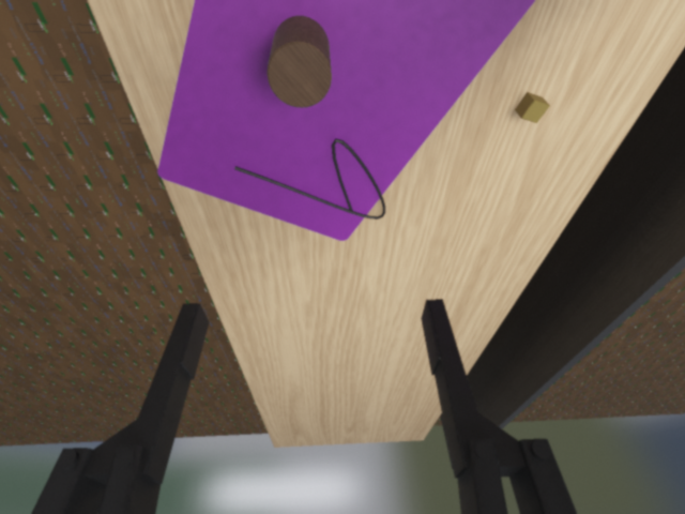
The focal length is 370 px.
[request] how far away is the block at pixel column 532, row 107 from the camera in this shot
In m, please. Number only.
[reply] 0.416
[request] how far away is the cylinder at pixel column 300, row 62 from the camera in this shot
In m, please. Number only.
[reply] 0.318
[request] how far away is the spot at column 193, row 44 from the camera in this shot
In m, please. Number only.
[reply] 0.368
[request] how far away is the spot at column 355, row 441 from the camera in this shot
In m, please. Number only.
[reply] 1.471
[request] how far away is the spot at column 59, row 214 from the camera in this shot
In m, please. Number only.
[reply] 1.699
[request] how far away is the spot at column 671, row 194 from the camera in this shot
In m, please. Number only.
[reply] 0.516
